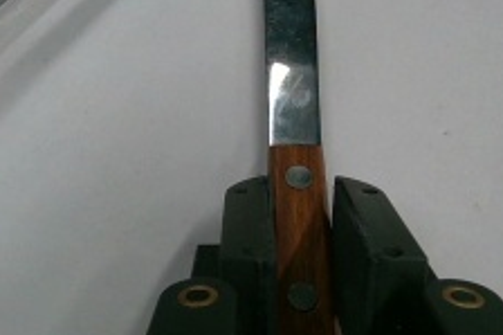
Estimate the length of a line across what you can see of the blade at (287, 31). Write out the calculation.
Physical span: about 1.3 cm
Edges: (265, 33), (314, 30)
Span in pixels = sqrt((314 - 265)^2 + (33 - 30)^2) = 49 px
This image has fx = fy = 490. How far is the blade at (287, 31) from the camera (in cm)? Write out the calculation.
Distance from the camera = focal length * physical span / span in pixels = 490 * 1.3 / 49 = 13.0 cm
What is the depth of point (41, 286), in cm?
10.9
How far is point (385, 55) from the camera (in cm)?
14.2
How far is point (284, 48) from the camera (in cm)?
12.5
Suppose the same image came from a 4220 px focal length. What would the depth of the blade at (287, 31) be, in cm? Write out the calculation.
Distance from the camera = focal length * physical span / span in pixels = 4220 * 1.3 / 49 = 112.0 cm
